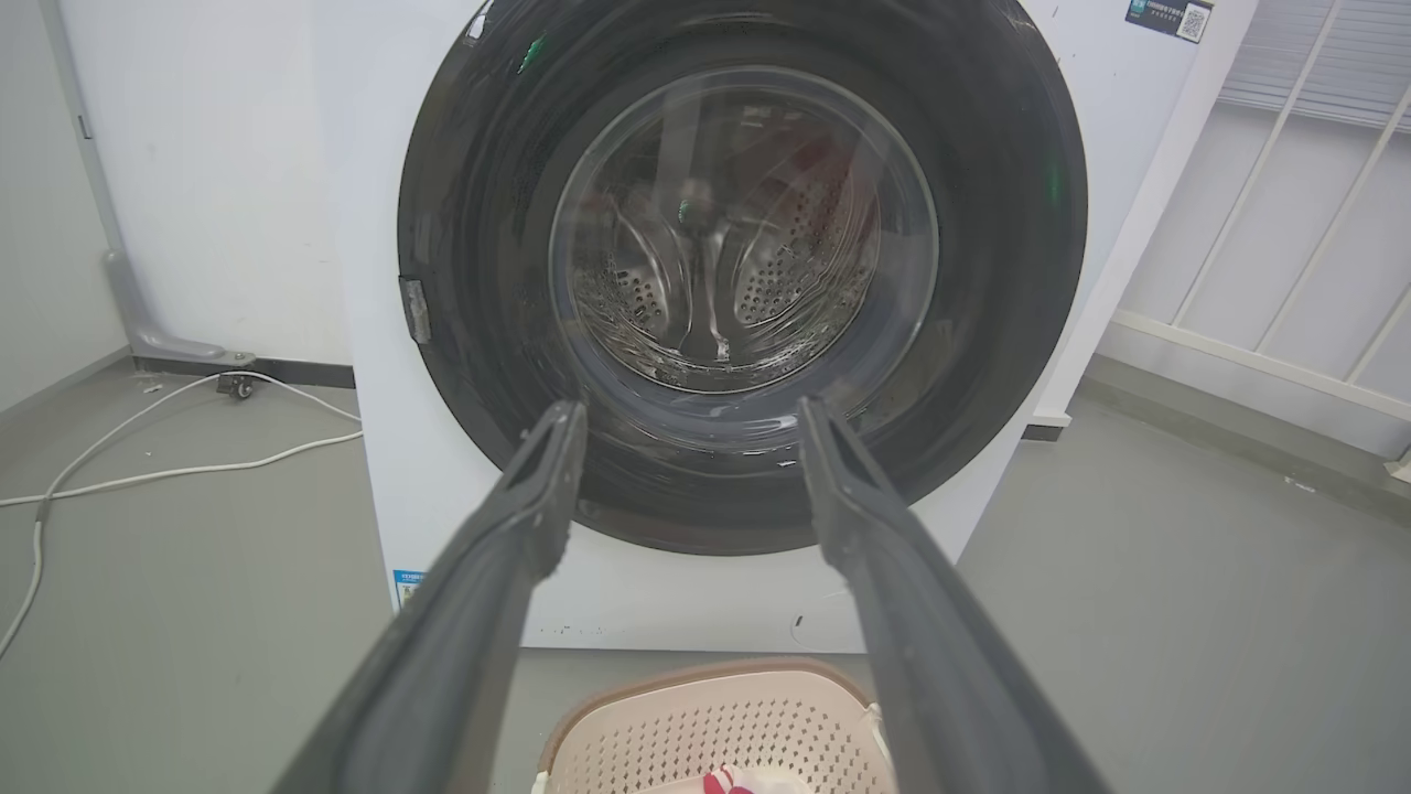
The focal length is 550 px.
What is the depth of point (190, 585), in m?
0.652
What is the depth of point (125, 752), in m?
0.483
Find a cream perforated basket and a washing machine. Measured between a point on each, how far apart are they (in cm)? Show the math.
Cream perforated basket: at (762, 712), depth ≈ 52.7 cm
Washing machine: at (708, 207), depth ≈ 43.6 cm
Difference in the image plane ≈ 46.6 cm
Depth difference = 52.7 - 43.6 = 9.1 cm
Straight-line distance = √(difference in the image plane² + depth difference²) = √(46.6² + 9.1²) = 47.5 cm
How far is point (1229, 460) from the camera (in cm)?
129.9
